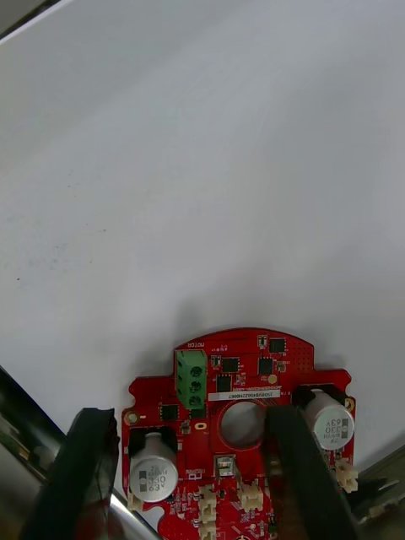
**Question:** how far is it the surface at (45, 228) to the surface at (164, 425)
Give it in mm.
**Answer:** 81 mm

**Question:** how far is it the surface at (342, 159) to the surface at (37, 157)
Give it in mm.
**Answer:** 100 mm

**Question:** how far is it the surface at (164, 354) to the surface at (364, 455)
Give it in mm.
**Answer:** 104 mm

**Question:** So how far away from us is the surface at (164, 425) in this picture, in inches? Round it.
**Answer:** 5 in

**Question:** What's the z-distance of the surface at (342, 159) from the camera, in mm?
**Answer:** 113 mm

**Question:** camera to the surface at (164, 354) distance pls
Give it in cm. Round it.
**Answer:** 12 cm

